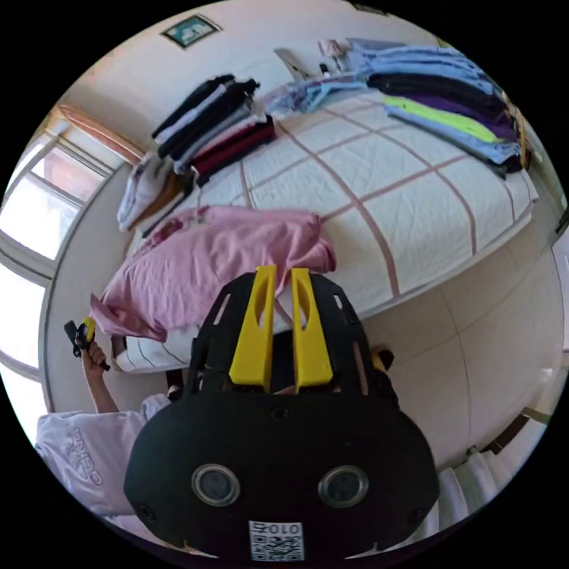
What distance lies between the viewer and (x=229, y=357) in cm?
6.6

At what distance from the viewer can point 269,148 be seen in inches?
16.56

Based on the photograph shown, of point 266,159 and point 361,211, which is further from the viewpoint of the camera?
point 266,159

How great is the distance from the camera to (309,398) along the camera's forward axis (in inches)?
1.94

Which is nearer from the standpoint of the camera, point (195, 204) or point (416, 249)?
point (416, 249)

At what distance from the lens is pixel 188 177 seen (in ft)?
1.914

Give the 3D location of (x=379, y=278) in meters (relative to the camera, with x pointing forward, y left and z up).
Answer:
(0.232, -0.149, 0.018)

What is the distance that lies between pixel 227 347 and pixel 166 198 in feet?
2.467

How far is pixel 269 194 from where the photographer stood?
0.329 metres

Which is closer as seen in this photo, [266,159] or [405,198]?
[405,198]

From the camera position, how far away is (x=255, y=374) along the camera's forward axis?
61 millimetres

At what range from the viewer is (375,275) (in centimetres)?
23.0

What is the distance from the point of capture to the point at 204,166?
1.513ft

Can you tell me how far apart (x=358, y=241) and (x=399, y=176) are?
0.537 ft

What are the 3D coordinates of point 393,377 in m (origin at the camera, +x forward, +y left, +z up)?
(0.602, -0.502, -0.392)

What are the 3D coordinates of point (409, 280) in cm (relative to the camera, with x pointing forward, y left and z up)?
(22.8, -20.8, 1.7)

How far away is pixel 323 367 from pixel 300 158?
447mm

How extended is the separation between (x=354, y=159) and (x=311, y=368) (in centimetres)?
39.0

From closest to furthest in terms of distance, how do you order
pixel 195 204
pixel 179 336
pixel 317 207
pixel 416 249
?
pixel 416 249, pixel 317 207, pixel 179 336, pixel 195 204

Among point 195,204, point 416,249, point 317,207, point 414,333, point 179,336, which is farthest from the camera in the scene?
point 414,333

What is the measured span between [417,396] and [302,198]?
0.906 metres

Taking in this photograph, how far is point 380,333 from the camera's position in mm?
678

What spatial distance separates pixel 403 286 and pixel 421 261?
0.051 meters
